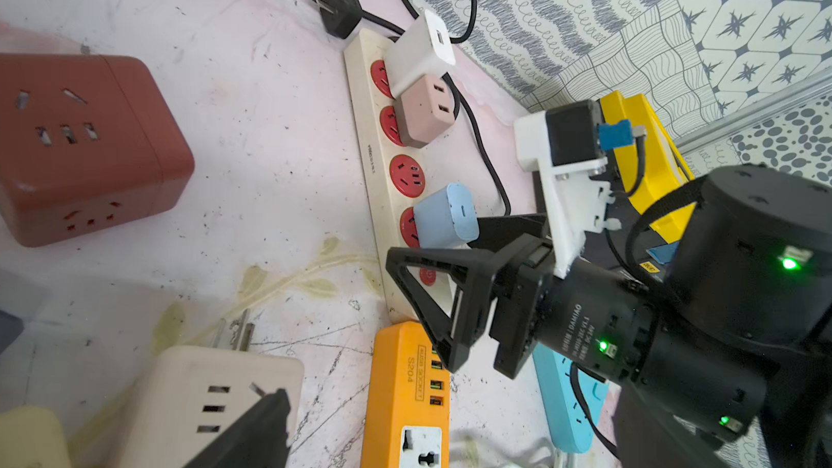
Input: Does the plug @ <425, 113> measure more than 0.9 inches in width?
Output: Yes.
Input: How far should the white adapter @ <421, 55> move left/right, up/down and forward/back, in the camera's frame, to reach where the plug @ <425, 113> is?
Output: 0.1 inches right / 1.8 inches down / 0.2 inches back.
